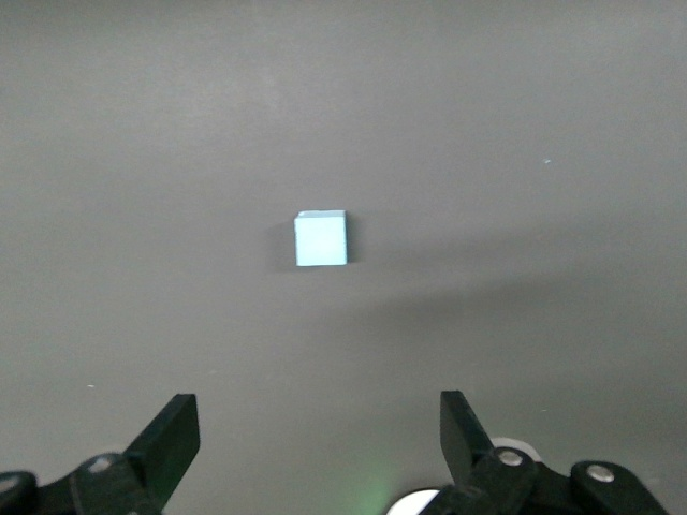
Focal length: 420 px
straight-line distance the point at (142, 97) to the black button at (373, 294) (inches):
no black button in this image
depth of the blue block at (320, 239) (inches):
20
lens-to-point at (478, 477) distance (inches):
4
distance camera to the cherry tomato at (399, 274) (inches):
not visible
